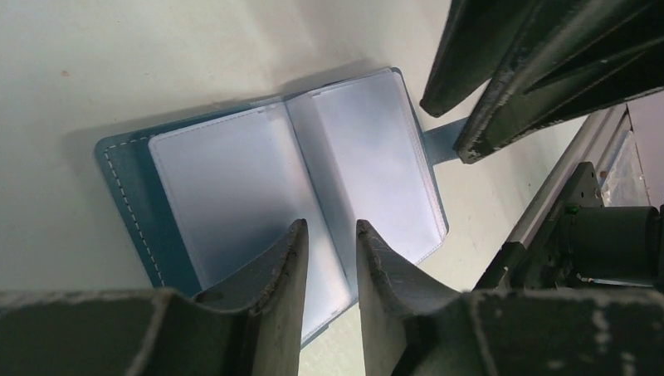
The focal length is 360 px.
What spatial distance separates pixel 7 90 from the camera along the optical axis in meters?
0.103

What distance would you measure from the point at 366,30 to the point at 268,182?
10.6 cm

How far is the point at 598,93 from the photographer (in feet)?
0.405

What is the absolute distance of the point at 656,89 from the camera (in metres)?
0.115

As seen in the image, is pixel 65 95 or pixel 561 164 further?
pixel 561 164

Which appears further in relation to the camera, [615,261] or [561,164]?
[561,164]

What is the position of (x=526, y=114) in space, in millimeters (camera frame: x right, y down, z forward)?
(71, -27, 129)

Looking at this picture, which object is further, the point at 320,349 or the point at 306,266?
the point at 320,349

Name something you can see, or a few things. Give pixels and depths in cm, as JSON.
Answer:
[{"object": "card holder", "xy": [230, 177], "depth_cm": 13.8}]

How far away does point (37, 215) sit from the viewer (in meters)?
0.105

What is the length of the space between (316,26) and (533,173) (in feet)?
0.773

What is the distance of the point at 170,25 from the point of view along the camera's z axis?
13.2 cm

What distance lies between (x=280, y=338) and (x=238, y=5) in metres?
0.135

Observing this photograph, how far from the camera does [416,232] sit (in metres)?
0.183

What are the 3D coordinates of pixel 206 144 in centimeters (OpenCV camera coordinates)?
(-4.7, -1.6, 13.3)

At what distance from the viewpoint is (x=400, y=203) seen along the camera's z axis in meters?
0.177

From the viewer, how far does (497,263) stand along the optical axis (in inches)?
10.33

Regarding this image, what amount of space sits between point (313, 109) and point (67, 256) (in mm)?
100
